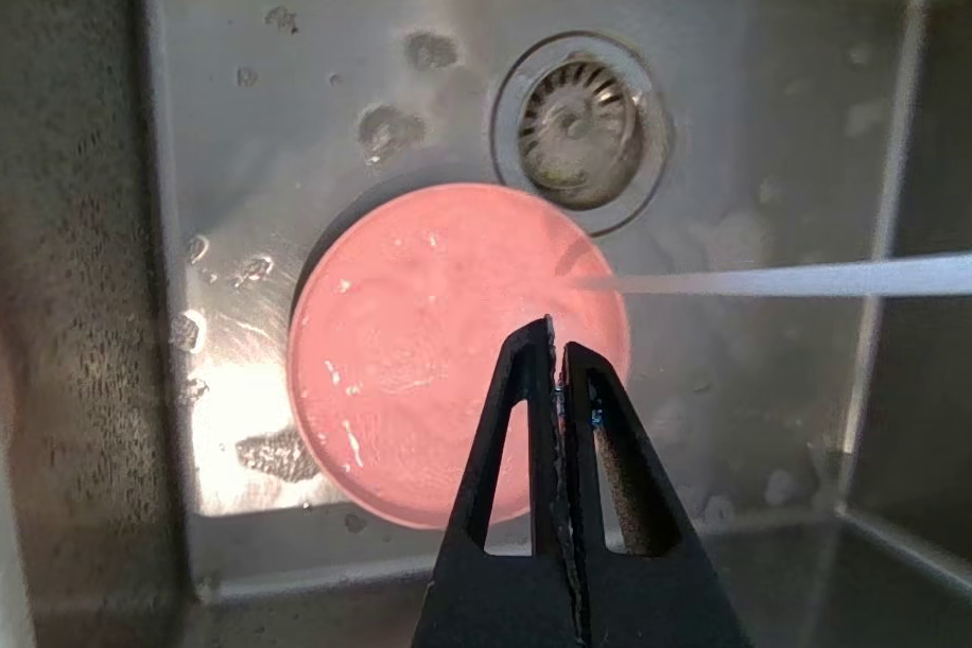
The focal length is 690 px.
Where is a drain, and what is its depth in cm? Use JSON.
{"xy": [582, 122], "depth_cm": 41.6}
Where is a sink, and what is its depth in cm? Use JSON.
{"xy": [79, 308], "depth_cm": 23.4}
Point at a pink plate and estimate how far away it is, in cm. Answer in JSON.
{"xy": [428, 351], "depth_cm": 39.0}
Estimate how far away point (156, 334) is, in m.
0.343
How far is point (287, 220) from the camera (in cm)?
36.8
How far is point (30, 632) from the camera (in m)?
0.184
